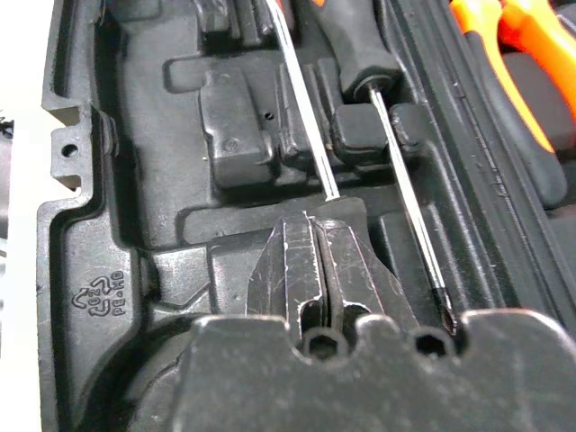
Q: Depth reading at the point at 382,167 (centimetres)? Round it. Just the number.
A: 14
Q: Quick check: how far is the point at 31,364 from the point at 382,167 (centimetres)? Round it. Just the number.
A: 14
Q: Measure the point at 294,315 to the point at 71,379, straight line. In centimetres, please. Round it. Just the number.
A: 8
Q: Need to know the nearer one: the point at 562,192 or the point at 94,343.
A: point at 94,343
